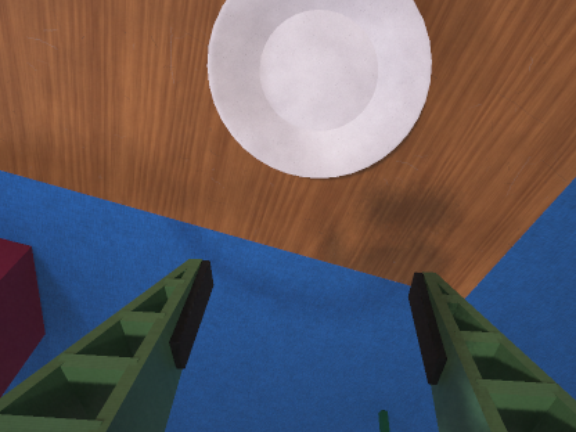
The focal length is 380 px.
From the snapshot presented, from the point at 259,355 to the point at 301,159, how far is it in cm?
149.8

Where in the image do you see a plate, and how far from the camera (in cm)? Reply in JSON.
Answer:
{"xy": [319, 63], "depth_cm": 28.2}

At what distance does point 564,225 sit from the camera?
1105 millimetres

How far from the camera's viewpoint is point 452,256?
0.390 m

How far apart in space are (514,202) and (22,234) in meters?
1.490

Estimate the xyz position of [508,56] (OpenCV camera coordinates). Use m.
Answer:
(0.161, -0.116, 0.269)

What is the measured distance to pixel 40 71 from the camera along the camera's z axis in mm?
313

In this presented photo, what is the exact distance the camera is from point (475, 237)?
0.372 meters

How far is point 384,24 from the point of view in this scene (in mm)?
256

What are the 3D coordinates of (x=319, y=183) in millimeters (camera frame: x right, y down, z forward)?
(29, -30, 351)

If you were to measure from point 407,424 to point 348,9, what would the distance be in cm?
215.3

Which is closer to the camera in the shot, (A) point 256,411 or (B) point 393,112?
(B) point 393,112

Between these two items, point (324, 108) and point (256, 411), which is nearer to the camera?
point (324, 108)

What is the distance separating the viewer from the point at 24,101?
0.331m

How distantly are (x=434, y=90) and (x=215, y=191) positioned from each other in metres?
0.212

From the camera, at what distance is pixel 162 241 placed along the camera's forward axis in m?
1.299

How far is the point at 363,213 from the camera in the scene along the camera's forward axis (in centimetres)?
36.8
